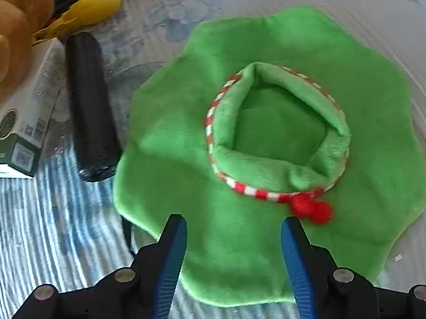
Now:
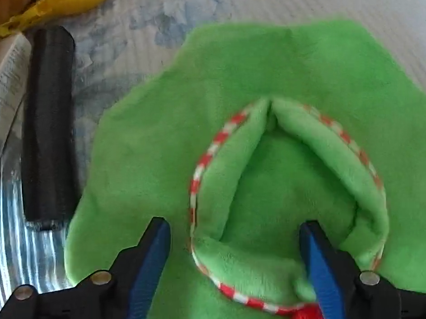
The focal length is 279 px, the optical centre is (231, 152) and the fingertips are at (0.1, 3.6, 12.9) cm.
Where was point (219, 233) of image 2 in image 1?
[230, 144]
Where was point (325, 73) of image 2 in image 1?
[292, 44]
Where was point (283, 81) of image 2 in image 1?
[263, 53]
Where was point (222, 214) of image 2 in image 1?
[231, 133]
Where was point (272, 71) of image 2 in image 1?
[255, 47]
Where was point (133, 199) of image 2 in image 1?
[165, 138]
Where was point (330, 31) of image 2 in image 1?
[294, 16]
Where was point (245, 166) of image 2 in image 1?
[242, 104]
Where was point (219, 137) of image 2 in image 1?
[223, 90]
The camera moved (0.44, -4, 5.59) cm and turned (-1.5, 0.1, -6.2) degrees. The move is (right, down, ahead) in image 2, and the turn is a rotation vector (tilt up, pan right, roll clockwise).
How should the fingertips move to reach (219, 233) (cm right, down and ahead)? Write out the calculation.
Match in image 1: (230, 144)
Lens distortion: small
Without the rotation = (230, 144) rotated by (1.5, -0.1, 6.2) degrees = (231, 137)
Shift in y = 137 - 233 = -96 px
Pixels from centre = 137 - 152 = -15 px
Depth = (focal length * move down - pixels from centre * move ahead) / shift = (279 * (-4) - (-15) * 5.59) / (-96) = (-1116 - (-83.85)) / (-96) = -1032.15 / (-96) = 10.8 cm
Right of the camera ~ -0.5 cm
Down from the camera ~ 3.3 cm
Offset = (right, down, depth) - fingertips = (-0.5, 3.3, 10.8) - (0.1, 3.6, 12.9) = (-0.6, -0.3, -2.1) cm
Would the fingertips close on that exact spot? yes
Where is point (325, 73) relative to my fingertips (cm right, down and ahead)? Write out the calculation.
Match in image 1: (292, 44)
Lens distortion: too large to triangulate
Depth ~ 14.0 cm
Right of the camera ~ 5.1 cm
Down from the camera ~ -4.3 cm
Offset = (right, down, depth) - fingertips = (5.1, -4.3, 14.0) - (0.1, 3.6, 12.9) = (5.0, -7.9, 1.1) cm
Would the fingertips close on that exact spot? no
